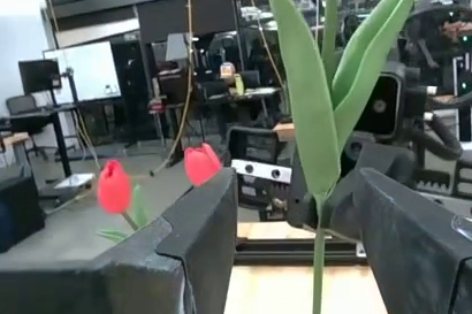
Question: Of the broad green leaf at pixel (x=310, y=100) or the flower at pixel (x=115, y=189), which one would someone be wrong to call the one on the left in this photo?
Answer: the broad green leaf

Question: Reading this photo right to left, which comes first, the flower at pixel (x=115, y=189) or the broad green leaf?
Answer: the broad green leaf

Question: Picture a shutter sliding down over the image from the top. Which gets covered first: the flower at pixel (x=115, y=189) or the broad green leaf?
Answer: the broad green leaf

